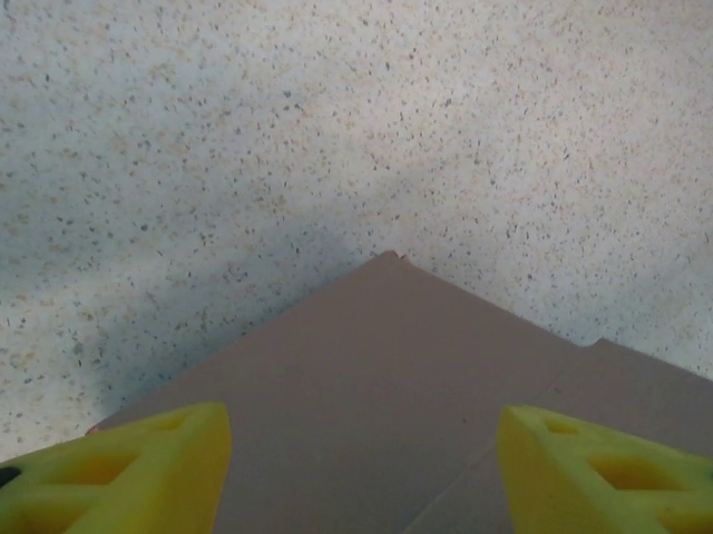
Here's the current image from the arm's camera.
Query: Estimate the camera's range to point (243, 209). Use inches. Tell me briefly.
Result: I'd estimate 9.1 inches.
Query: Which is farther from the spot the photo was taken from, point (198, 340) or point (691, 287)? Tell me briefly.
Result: Point (691, 287) is the more distant one.
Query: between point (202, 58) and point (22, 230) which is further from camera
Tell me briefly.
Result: I think point (202, 58).
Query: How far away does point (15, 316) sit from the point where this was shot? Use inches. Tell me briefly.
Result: 7.4 inches or so.
